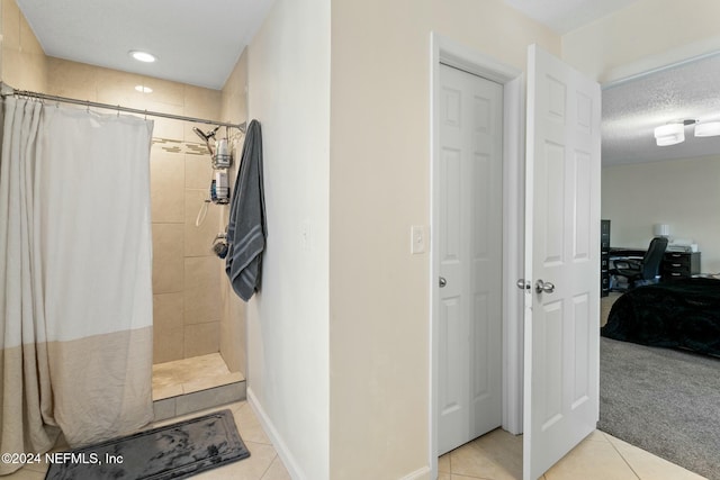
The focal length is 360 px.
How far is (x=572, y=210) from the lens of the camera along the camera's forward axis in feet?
6.26

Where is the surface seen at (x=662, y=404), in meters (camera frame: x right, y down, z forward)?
(2.08, 1.13, 2.51)

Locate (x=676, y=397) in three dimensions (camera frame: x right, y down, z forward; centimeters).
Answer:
(228, 113, 261)

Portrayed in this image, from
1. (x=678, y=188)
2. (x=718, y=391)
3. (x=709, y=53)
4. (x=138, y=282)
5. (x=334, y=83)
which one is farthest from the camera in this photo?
(x=678, y=188)

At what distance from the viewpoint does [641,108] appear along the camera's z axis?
12.4ft

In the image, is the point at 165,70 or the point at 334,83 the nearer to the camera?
the point at 334,83

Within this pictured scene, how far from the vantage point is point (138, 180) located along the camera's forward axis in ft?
7.10

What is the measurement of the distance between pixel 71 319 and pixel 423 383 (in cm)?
191

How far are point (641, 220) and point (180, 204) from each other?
7.94 metres

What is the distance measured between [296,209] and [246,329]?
1207 millimetres

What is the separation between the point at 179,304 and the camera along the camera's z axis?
303 cm

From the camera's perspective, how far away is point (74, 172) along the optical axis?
2.00 meters

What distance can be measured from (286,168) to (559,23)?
1.80 m

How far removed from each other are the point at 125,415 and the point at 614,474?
264 centimetres

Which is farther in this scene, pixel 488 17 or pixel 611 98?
pixel 611 98

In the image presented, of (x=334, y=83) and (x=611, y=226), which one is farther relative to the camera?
(x=611, y=226)

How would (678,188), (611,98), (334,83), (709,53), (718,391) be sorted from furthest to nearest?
(678,188) > (611,98) > (718,391) > (709,53) > (334,83)

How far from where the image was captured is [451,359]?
193 centimetres

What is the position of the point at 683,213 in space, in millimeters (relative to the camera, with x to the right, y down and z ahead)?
(5712, -477, 6422)

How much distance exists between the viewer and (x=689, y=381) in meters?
2.88

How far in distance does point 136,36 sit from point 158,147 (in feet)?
2.85

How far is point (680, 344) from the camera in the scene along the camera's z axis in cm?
354

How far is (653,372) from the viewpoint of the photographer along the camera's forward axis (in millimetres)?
3049
